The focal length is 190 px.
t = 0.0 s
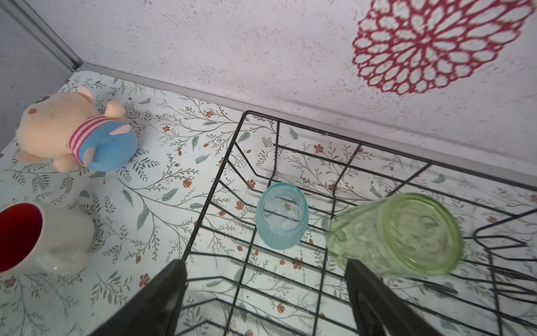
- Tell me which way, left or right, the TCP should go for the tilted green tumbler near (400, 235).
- Right
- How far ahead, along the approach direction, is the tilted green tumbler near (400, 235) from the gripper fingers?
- 1.9 in
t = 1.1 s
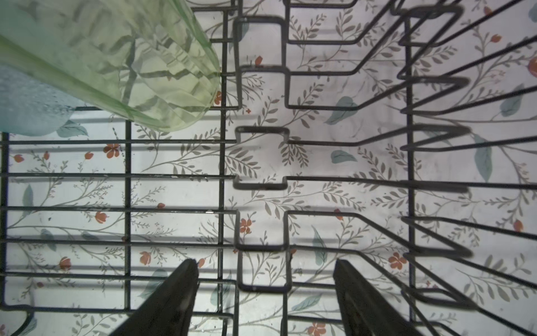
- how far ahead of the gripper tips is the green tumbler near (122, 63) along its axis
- 1.1 in
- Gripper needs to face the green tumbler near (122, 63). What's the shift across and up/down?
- 2.4 in to the left, 3.4 in up
